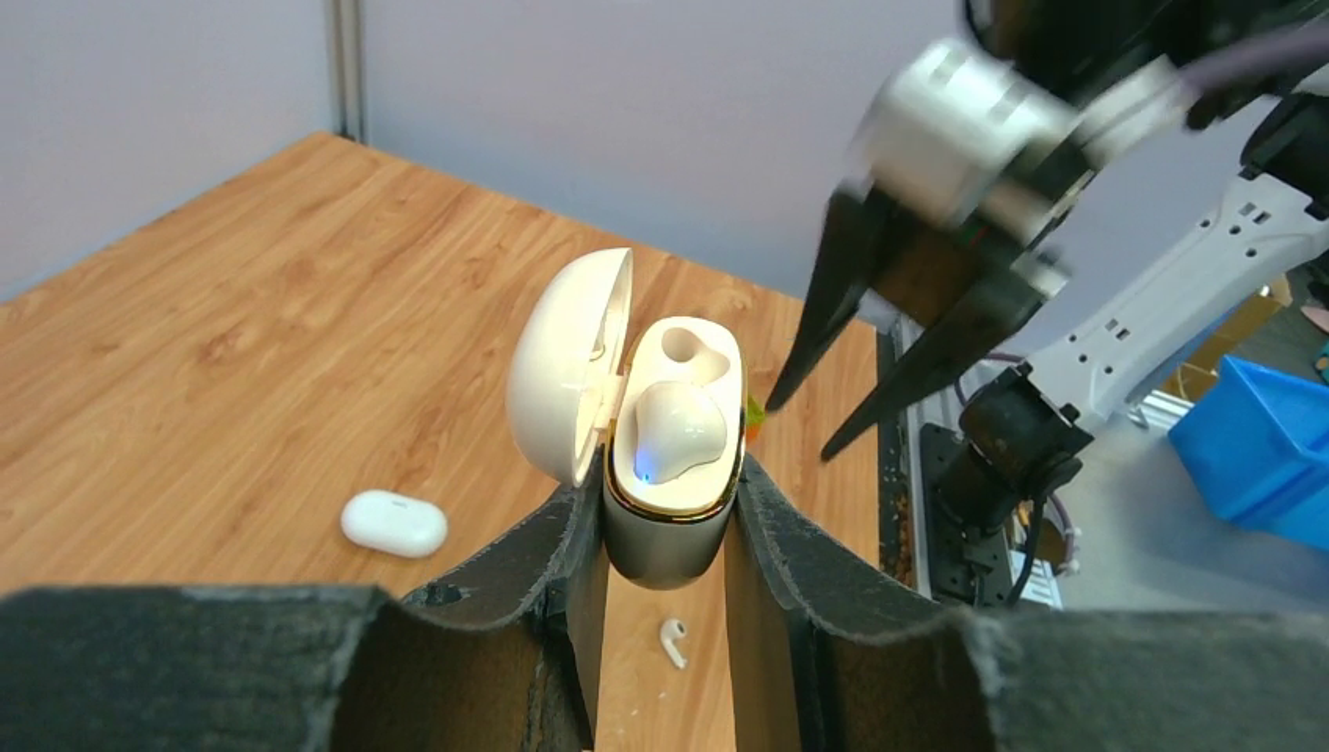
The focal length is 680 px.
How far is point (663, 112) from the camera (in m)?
0.760
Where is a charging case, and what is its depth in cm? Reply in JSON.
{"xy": [574, 400], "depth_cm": 9.8}
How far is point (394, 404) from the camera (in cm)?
53.6
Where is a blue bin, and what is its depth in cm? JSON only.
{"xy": [1248, 437], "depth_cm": 69.1}
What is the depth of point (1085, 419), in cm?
49.3
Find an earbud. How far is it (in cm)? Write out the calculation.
Location: (680, 419)
Opposite edges: (680, 381), (680, 473)
Apparent size = 473 - 381 = 92 px
True size ≈ 1.5 cm
Distance = focal length · true size / apparent size = 680 · 1.5 / 92 = 11.1 cm
